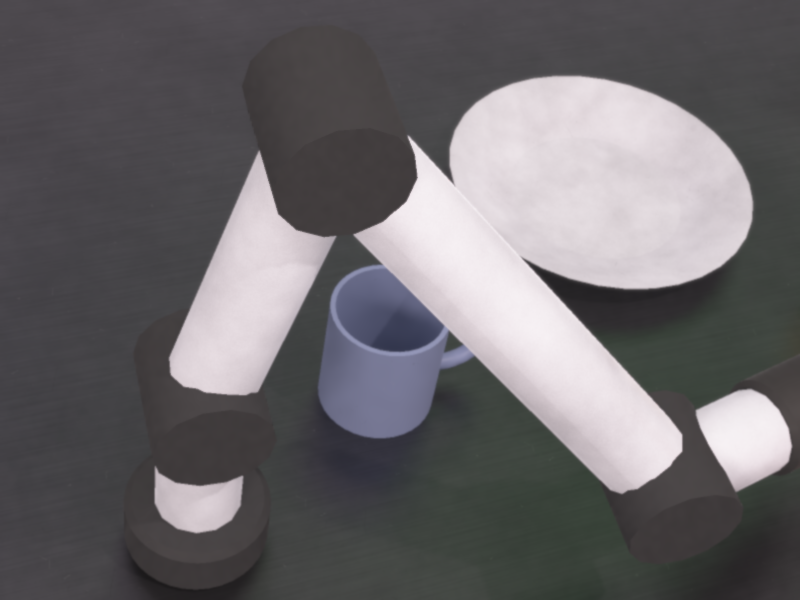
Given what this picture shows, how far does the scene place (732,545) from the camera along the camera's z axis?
871 millimetres

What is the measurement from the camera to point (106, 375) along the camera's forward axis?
89.4 centimetres

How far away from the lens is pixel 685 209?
1062 millimetres

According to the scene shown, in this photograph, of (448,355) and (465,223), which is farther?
(448,355)

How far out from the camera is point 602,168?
1082 mm

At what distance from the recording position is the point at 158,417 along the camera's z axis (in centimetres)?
70.4

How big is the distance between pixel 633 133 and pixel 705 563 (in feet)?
1.240

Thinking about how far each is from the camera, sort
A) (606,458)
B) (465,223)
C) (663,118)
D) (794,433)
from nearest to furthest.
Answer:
(465,223)
(606,458)
(794,433)
(663,118)

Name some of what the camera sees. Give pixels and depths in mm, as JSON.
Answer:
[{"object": "plate", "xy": [602, 182], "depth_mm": 1072}]

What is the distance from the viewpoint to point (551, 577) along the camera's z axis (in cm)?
83.8

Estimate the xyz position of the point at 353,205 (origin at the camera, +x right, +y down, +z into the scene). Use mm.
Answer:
(-20, -40, 610)

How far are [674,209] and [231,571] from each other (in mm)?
453

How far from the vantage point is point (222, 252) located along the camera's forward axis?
0.658 m

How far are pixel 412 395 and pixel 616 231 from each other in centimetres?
25.1

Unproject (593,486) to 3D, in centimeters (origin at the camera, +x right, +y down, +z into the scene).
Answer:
(11.9, 11.5, 88.7)

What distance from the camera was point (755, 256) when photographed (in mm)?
1046

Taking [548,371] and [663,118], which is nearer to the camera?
[548,371]

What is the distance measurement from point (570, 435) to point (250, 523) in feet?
0.640
